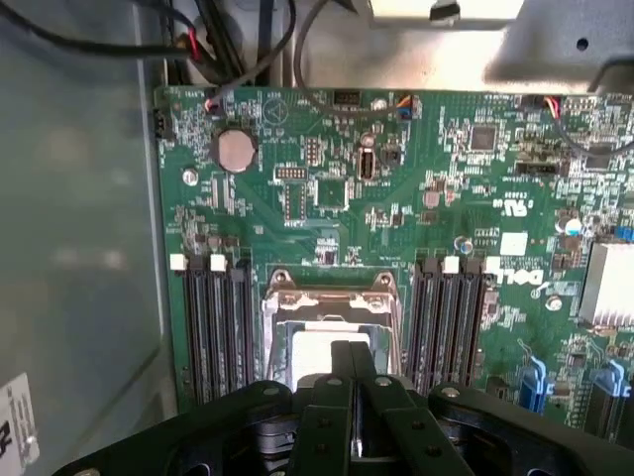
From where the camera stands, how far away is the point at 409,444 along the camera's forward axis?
7.7cm

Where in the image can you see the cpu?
(315,355)

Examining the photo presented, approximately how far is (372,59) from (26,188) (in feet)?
0.52

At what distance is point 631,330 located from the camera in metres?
0.21

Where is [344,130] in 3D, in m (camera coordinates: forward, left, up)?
(0.191, -0.014, 0.055)

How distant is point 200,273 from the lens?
0.20 metres

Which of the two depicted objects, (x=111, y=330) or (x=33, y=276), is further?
(x=111, y=330)

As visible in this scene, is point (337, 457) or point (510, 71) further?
point (510, 71)

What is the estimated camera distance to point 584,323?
0.21 metres

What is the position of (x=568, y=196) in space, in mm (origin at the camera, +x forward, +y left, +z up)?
(195, -127, 23)

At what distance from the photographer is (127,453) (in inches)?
3.01

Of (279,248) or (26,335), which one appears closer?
(26,335)

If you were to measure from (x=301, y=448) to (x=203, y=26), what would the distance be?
196 mm

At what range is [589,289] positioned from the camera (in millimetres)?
201

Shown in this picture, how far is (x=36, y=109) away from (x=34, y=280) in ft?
0.17

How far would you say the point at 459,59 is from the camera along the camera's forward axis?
194 mm

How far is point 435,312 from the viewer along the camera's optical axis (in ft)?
0.69

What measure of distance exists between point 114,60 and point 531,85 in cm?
19.5
